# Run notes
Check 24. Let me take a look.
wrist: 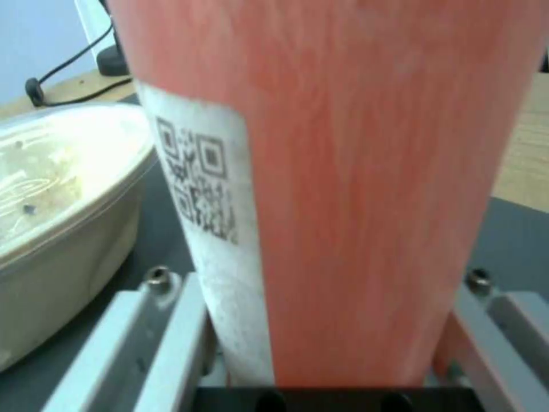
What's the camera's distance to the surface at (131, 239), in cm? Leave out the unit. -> 19.9
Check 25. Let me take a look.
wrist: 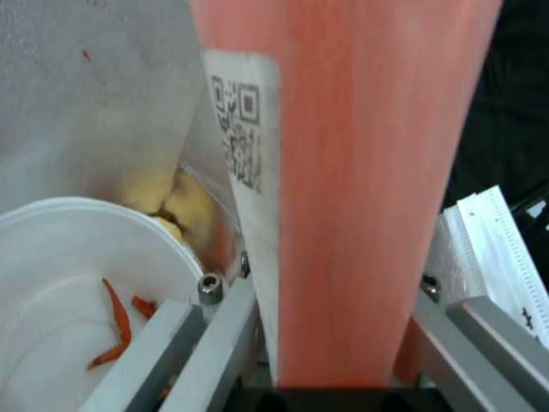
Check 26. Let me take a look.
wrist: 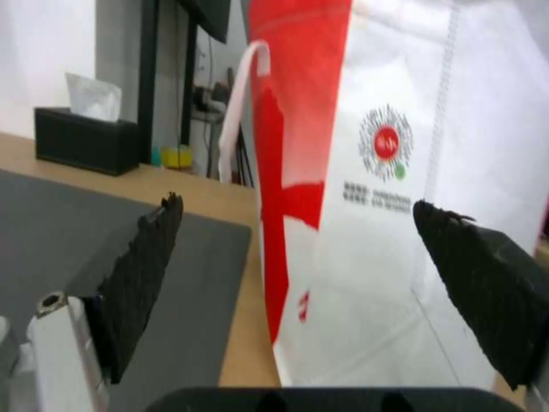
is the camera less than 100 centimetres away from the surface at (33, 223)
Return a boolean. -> True
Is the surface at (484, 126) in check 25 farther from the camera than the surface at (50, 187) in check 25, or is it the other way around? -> surface at (484, 126) in check 25
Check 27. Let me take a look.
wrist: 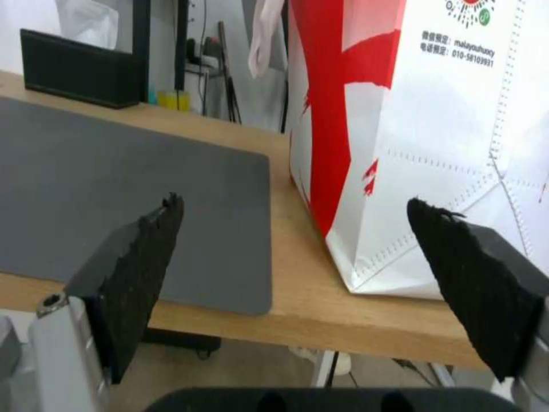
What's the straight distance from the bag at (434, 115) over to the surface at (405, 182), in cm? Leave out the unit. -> 4.3
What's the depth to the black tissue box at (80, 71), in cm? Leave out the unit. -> 61.3
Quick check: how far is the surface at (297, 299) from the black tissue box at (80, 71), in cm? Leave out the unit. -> 65.6
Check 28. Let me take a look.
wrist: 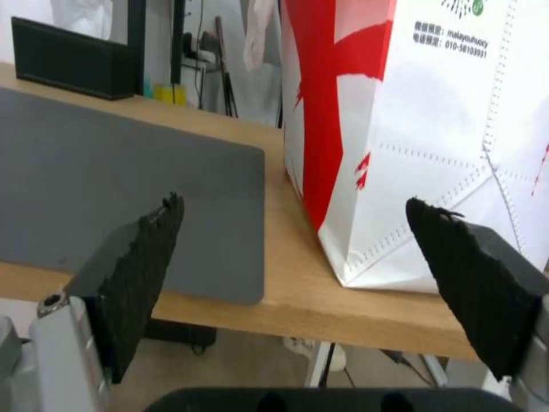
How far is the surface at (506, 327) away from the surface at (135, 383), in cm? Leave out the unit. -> 118.9
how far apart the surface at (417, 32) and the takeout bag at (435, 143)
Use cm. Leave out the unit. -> 6.3
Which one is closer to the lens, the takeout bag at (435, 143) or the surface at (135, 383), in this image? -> takeout bag at (435, 143)
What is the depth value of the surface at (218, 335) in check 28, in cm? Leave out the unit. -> 126.5
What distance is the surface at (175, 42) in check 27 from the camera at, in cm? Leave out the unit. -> 129.4
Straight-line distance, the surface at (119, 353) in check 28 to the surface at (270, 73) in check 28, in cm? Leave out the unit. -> 277.7
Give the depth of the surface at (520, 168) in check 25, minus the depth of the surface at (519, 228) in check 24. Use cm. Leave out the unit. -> 38.8
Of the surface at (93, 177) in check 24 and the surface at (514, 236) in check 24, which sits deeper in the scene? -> surface at (93, 177) in check 24
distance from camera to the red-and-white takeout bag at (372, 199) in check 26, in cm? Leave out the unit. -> 23.1
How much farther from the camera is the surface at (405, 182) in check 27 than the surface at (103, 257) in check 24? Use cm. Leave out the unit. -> 4.5
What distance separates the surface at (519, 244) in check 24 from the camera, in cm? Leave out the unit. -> 18.3
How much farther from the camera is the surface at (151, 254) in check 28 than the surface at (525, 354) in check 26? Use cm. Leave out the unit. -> 2.3
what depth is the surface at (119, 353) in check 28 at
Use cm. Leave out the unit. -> 7.8
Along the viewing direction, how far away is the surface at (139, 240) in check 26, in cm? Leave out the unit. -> 9.2
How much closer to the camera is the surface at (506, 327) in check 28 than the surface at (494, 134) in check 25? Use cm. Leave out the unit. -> 50.0
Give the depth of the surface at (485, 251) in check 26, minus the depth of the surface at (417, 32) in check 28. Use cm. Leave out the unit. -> -11.3
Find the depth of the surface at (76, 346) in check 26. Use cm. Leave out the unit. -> 6.3
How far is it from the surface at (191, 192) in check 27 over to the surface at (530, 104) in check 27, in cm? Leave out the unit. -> 33.8
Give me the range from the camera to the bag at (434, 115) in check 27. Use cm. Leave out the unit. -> 21.2
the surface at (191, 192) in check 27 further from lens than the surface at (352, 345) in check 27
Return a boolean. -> True
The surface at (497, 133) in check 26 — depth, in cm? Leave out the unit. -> 21.9
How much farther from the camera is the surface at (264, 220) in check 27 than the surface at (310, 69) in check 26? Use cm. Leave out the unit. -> 10.5
